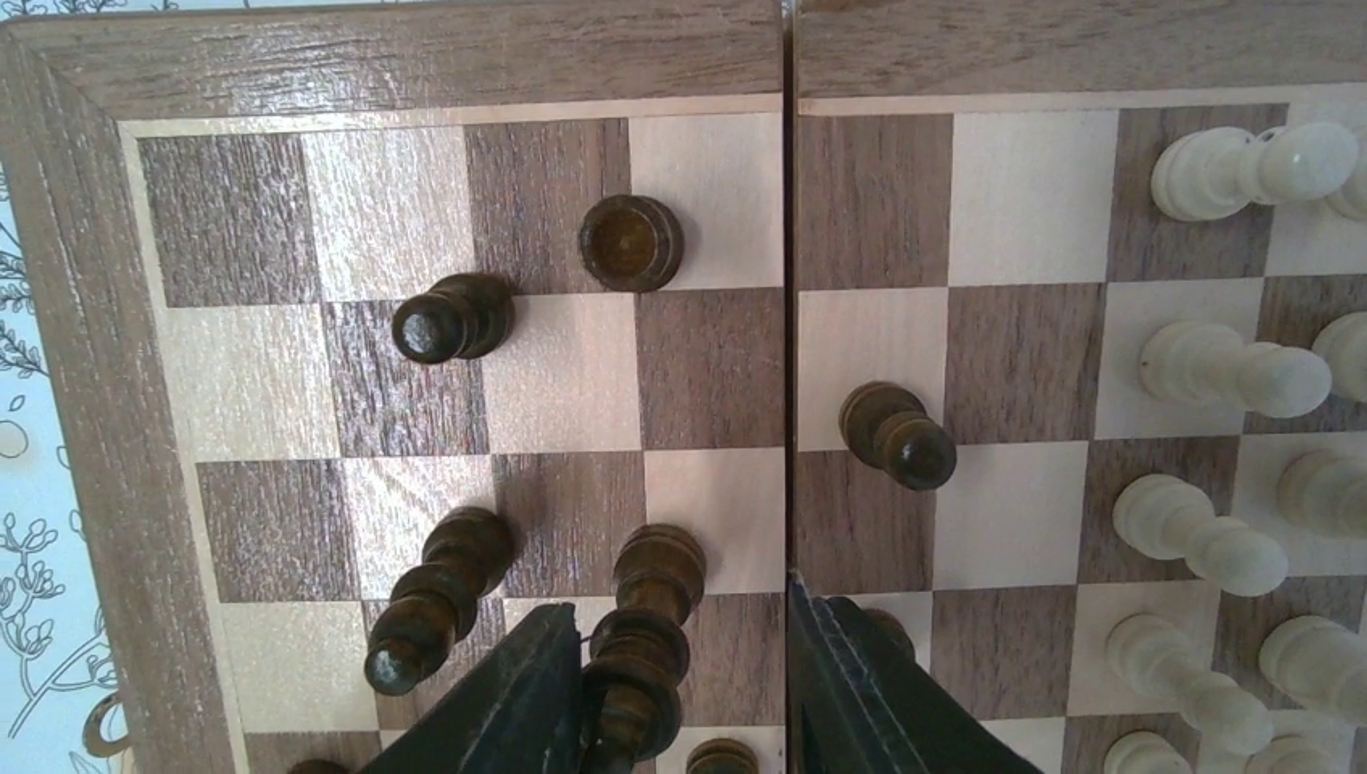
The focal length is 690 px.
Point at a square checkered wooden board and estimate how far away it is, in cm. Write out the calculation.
Location: (600, 431)
Endpoints: (183, 447), (784, 437)
Span in pixels = √((784 - 183)² + (447 - 437)²) = 601 px
Real span ≈ 11.9 cm
Distance = focal length × real span / span in pixels = 690 × 11.9 / 601 = 13.7 cm
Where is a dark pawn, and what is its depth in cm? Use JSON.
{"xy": [895, 436], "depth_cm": 10.9}
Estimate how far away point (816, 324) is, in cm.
13.0
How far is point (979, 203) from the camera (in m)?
0.126
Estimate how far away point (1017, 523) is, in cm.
13.8
